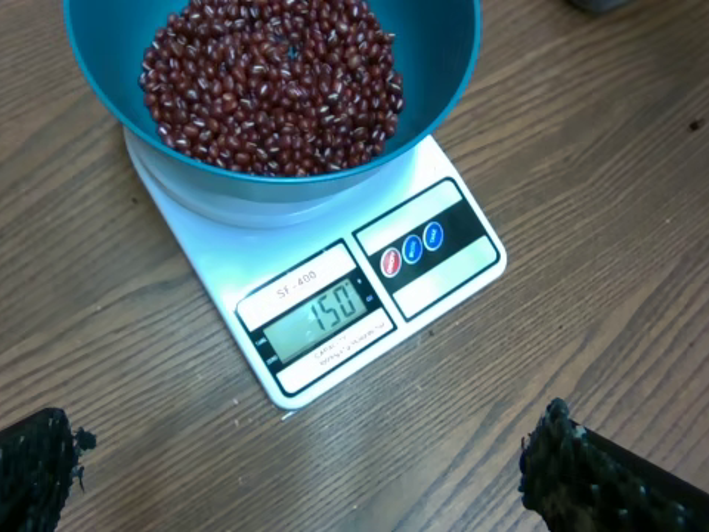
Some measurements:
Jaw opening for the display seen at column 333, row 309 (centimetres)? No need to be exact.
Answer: 2 centimetres
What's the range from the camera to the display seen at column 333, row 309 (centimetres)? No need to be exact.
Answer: 25 centimetres
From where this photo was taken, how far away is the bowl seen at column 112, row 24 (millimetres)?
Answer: 211 millimetres
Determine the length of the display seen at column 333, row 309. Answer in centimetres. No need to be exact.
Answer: 5 centimetres
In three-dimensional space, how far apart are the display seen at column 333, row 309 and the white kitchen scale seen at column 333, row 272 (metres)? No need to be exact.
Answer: 0.02 metres
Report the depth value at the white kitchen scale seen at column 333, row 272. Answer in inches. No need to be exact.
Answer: 10 inches
